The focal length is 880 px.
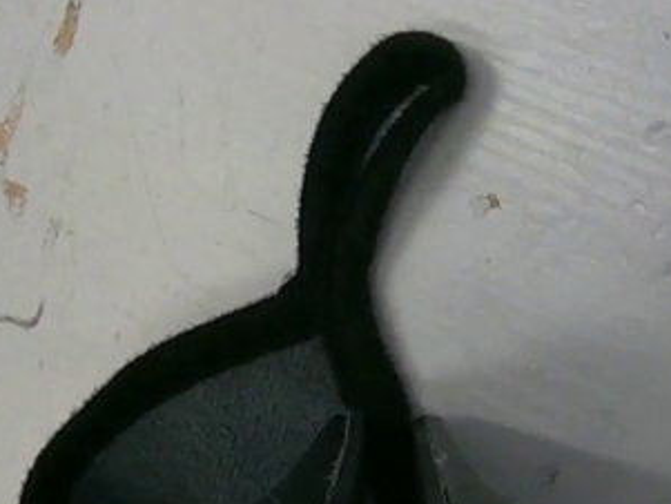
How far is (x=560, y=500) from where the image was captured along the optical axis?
137mm

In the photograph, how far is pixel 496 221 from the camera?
14.3 cm

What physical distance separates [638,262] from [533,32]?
4.0cm

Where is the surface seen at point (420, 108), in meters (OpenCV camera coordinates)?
(0.014, -0.023, 0.145)

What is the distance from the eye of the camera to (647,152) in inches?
5.12

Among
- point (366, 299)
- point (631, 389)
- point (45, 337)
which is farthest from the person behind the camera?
point (45, 337)

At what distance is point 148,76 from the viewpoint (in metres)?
0.182

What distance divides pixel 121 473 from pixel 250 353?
4.4 centimetres

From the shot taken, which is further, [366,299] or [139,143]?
[139,143]

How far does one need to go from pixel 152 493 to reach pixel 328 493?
0.270 feet

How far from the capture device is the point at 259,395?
162mm

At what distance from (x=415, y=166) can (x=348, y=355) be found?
0.112 feet

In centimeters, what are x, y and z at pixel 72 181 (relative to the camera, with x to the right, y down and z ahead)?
(-5.6, -1.5, 19.4)

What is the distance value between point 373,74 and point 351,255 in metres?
0.030

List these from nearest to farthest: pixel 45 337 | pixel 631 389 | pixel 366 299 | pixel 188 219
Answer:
pixel 631 389 → pixel 366 299 → pixel 188 219 → pixel 45 337

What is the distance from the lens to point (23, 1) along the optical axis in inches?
7.89

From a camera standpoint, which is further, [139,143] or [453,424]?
[139,143]

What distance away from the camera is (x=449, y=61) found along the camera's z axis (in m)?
0.143

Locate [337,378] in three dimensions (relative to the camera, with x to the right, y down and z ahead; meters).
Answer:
(0.000, 0.022, 0.151)

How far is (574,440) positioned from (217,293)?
75 mm

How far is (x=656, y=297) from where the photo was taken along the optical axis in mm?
129

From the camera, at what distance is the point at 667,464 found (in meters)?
0.128

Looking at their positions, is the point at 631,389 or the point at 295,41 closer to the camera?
the point at 631,389
